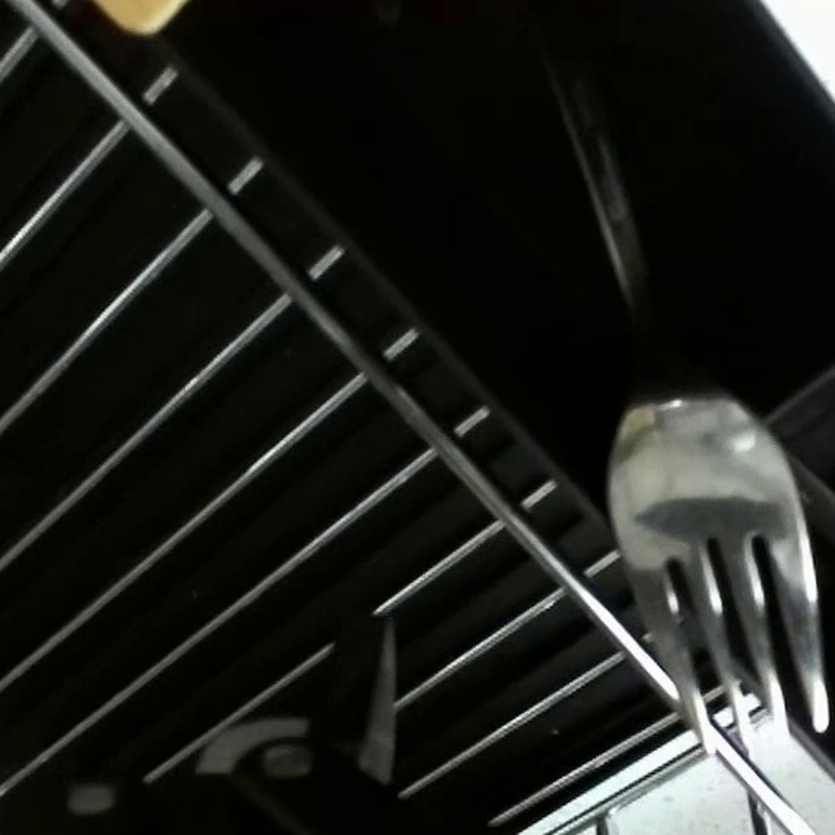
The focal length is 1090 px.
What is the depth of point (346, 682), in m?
0.135
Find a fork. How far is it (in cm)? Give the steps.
Pixel: (702, 487)
Edges: (608, 477), (768, 433)
Apparent size = √((768 − 608)² + (477 − 433)²) = 166 px
Actual size ≈ 2.4 cm
Depth = focal length × actual size / apparent size = 1090 × 2.4 / 166 = 15.8 cm
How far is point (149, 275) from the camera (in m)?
0.254
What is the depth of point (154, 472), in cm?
28.0
